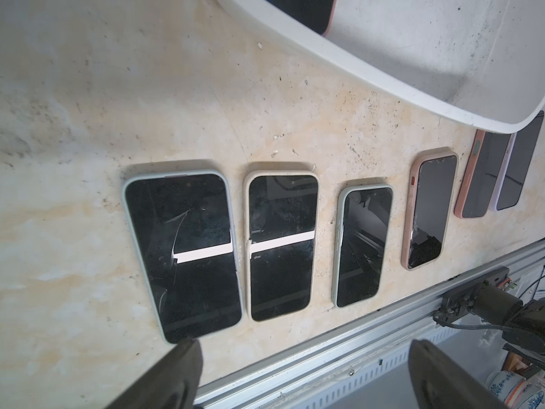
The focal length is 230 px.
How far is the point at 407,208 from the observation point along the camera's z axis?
0.282 m

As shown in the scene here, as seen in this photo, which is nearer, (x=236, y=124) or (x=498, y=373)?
(x=236, y=124)

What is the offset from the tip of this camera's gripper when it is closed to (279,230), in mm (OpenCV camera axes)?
(-2, -30, 129)

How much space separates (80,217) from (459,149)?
41.2 centimetres

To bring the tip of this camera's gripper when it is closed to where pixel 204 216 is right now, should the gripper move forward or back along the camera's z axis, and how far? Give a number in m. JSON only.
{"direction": "forward", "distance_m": 0.103}

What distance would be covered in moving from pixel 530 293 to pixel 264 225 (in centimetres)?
75.1

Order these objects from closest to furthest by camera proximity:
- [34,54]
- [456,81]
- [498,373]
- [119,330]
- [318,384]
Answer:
[34,54]
[119,330]
[456,81]
[318,384]
[498,373]

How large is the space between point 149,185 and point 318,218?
159 mm

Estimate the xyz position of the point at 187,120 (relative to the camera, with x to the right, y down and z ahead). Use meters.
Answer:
(-0.062, -0.058, 0.180)

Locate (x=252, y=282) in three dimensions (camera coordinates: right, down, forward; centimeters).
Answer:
(-1.8, 7.3, 22.7)

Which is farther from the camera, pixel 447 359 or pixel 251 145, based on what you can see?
pixel 251 145

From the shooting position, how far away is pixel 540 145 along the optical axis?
1.156 ft

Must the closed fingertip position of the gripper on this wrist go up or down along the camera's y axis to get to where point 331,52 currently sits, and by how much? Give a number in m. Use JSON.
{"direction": "up", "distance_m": 0.130}

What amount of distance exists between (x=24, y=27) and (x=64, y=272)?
0.143 m

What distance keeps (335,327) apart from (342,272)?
87 millimetres

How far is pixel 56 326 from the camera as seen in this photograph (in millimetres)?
189

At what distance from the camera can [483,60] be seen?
0.817 ft

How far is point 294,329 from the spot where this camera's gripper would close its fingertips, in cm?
20.5

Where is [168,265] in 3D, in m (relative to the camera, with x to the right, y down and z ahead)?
(-0.084, 0.048, 0.197)

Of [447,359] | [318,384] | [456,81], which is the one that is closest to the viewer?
[447,359]

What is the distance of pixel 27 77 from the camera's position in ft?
0.494

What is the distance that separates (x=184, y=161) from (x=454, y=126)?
320mm

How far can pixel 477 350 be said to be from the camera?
470 millimetres

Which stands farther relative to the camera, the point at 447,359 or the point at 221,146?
the point at 221,146

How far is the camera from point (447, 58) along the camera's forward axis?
0.238m

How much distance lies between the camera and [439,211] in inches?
11.65

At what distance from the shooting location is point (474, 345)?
1.505 ft
